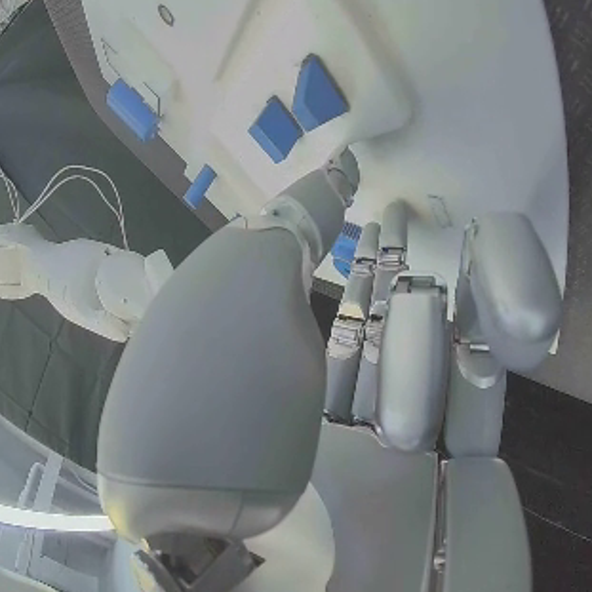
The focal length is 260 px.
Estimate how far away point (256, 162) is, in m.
0.200
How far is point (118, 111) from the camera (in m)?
0.216
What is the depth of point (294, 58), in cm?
9.4
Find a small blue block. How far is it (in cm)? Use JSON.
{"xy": [316, 98], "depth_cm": 9.0}
